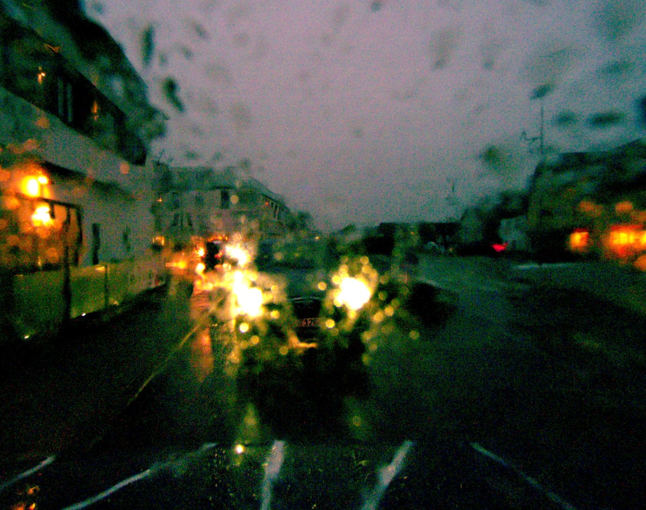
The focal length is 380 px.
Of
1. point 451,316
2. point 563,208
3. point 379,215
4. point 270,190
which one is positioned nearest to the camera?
point 451,316

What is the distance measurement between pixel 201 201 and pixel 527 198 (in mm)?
44677

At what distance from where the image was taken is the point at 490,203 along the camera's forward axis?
3091 inches

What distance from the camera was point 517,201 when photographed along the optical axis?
206ft

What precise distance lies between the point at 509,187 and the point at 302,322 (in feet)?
221

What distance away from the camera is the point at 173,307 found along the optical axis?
9595 mm

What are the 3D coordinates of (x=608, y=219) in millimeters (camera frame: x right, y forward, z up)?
(24727, 36642, 3138)

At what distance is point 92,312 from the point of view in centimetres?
629

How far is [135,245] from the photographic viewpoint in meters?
14.7

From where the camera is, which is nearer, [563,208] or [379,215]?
[379,215]

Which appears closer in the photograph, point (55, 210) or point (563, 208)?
point (55, 210)

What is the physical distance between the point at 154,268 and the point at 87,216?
9.63ft

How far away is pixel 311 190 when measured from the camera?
4.91m

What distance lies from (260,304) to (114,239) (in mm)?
10054

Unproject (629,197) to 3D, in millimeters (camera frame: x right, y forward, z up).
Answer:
(25824, 35829, 4916)

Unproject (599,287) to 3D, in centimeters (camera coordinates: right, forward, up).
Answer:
(811, 1241, -96)

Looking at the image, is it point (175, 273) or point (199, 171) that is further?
point (199, 171)

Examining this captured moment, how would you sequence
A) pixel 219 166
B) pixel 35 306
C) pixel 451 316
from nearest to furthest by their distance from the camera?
pixel 35 306
pixel 451 316
pixel 219 166

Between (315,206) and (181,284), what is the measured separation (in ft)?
37.3

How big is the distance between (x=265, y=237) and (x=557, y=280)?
49.7 m

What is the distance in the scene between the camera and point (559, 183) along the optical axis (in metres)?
47.7

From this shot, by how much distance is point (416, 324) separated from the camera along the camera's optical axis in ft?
28.0

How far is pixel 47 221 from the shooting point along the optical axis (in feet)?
28.6
